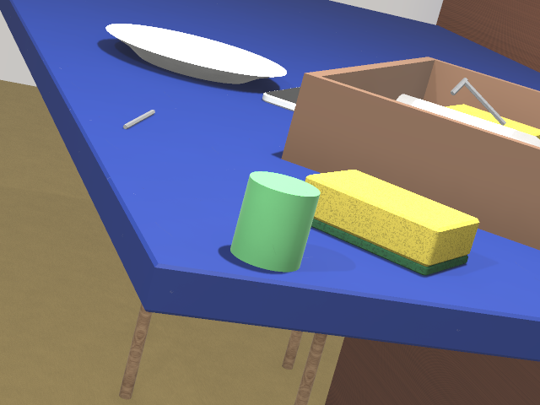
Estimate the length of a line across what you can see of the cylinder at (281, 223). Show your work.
Real span ~ 4.3 cm
Edge pixels: (240, 212), (309, 231)
Span in the image = sqrt((309 - 240)**2 + (231 - 212)**2) = 72 px
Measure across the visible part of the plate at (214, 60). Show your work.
Real span ~ 17.8 cm
Edge pixels: (114, 36), (275, 76)
Span in the image = sqrt((275 - 114)**2 + (76 - 36)**2) = 166 px
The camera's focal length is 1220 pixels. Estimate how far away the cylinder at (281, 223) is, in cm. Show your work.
Depth = focal length * real span / span in the image = 1220 * 4.3 / 72 = 72.9 cm
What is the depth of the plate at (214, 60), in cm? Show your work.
Depth = focal length * real span / span in the image = 1220 * 17.8 / 166 = 130.8 cm
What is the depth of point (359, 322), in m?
0.74
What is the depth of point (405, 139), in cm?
97.8
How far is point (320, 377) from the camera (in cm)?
307.1
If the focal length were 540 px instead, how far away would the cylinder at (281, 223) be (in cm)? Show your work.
Depth = focal length * real span / span in the image = 540 * 4.3 / 72 = 32.2 cm
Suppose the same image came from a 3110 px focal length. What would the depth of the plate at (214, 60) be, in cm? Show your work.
Depth = focal length * real span / span in the image = 3110 * 17.8 / 166 = 333.5 cm
